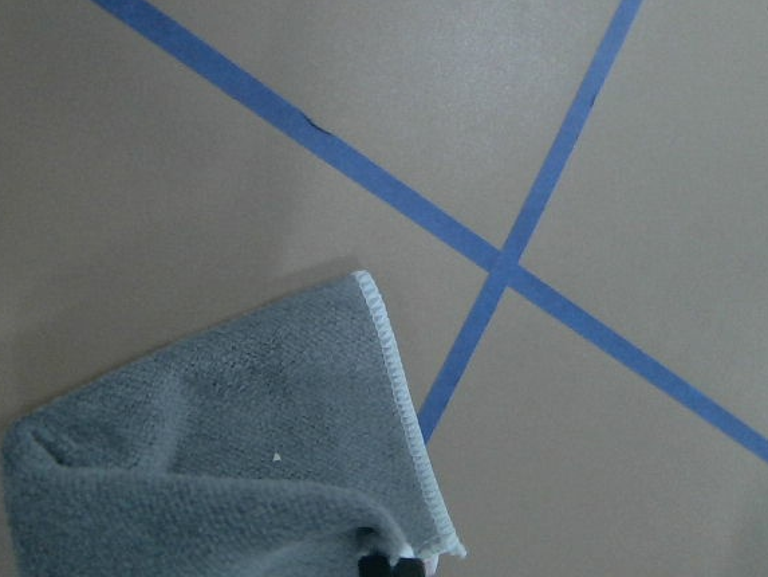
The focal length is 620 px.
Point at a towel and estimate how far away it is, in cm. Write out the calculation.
Pixel: (256, 448)
Endpoints: (13, 542), (414, 412)
Span in pixels = sqrt((414 - 13)^2 + (542 - 412)^2) = 422 px
Actual span ≈ 13.4 cm
Distance from the camera = focal length * actual span / span in pixels = 620 * 13.4 / 422 = 19.7 cm
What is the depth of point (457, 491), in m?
0.253
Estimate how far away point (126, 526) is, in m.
0.175
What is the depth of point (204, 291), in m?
0.212
